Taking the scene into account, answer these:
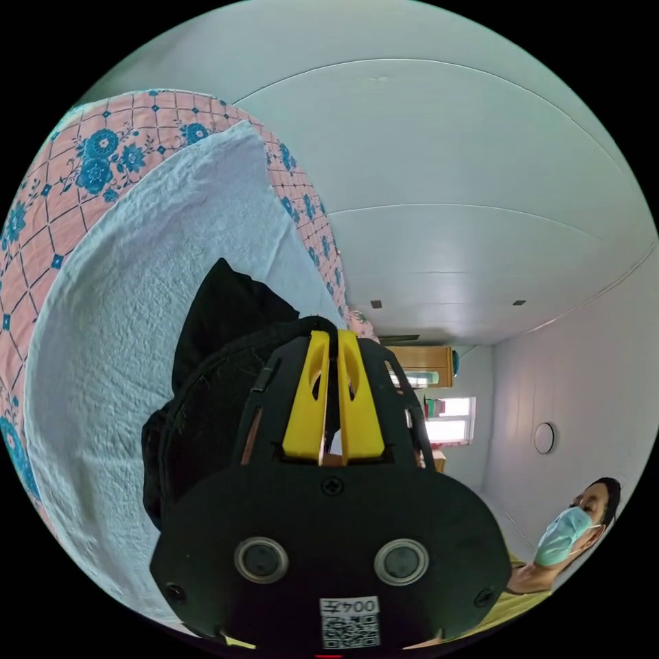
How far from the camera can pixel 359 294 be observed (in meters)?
1.636

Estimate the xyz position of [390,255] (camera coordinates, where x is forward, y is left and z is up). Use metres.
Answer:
(1.067, -0.352, 0.473)

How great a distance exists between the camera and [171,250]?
0.182 meters

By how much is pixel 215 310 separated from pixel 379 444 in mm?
253

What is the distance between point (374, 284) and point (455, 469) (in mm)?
4164

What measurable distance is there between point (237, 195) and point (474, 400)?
454.8 cm

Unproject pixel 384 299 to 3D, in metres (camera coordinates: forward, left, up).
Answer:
(1.722, -0.485, 0.321)

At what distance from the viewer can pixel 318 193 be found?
0.679 m

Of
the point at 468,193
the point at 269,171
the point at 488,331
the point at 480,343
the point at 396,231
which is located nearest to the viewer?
the point at 269,171

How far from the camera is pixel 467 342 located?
3.120 meters

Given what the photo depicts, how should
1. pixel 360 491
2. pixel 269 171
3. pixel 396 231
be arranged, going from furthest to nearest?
pixel 396 231
pixel 269 171
pixel 360 491

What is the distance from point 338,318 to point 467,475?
4.587 meters

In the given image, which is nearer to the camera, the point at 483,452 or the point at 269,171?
the point at 269,171

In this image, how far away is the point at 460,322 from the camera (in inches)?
83.98

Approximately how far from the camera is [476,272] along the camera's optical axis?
108.1 cm

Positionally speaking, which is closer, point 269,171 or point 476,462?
point 269,171

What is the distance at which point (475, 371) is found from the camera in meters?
3.282

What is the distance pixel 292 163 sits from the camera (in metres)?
0.467

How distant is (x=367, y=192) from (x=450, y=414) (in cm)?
417.9

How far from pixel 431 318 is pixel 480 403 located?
2669 mm

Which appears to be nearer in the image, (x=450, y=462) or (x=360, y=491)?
(x=360, y=491)

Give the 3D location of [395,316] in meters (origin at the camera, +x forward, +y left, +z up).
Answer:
(2.140, -0.730, 0.213)

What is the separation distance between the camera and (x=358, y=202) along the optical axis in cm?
71.9
